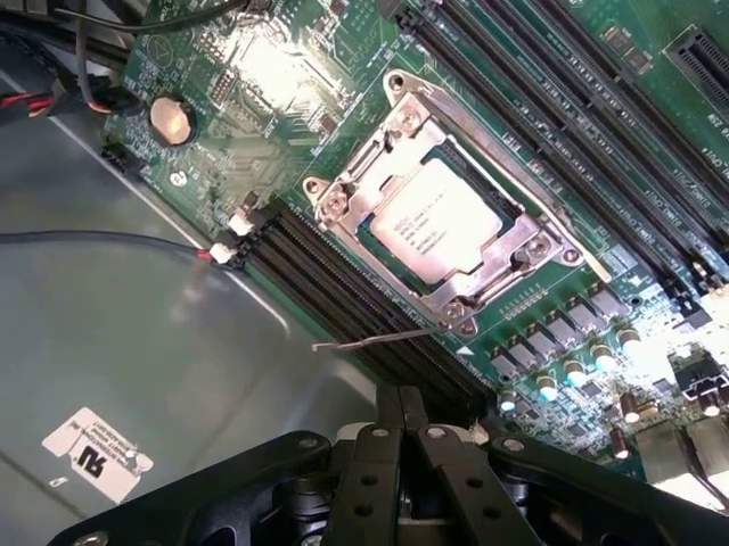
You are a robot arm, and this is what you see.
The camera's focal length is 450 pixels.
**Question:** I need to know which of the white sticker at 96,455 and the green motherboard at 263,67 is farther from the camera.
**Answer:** green motherboard

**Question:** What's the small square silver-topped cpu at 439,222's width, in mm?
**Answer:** 45

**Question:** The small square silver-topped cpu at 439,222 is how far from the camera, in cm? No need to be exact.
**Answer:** 18

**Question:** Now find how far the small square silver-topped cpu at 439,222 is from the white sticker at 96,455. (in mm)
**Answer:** 146

